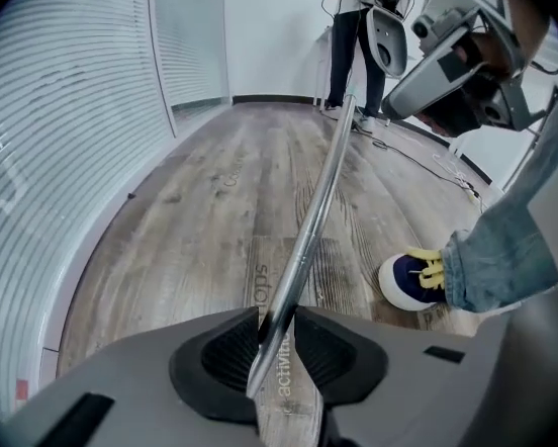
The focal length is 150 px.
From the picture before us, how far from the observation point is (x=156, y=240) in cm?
27.2

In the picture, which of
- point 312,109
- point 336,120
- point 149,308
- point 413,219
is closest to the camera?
point 149,308

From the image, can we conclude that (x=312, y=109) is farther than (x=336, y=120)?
Yes

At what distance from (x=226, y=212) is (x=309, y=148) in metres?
0.456

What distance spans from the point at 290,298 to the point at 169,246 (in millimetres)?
283

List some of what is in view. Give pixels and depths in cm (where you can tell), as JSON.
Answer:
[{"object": "handle", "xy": [314, 211], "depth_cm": 11.4}, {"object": "slatted wall", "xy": [41, 126]}]

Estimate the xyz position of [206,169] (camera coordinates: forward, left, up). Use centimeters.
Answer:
(45.5, 23.2, 17.8)

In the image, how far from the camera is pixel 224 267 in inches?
9.68

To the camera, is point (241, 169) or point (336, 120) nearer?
point (241, 169)

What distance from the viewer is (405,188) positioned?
46.5 cm

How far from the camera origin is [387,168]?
551 mm

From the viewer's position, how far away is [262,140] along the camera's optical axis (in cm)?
62.8

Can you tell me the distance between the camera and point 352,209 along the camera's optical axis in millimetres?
362

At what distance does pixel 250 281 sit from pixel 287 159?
1.393 feet

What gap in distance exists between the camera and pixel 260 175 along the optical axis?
1.417 ft

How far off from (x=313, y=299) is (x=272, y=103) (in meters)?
1.850

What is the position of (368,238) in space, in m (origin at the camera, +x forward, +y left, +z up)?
(0.307, -0.197, -0.030)

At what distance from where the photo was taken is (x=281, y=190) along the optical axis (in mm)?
389
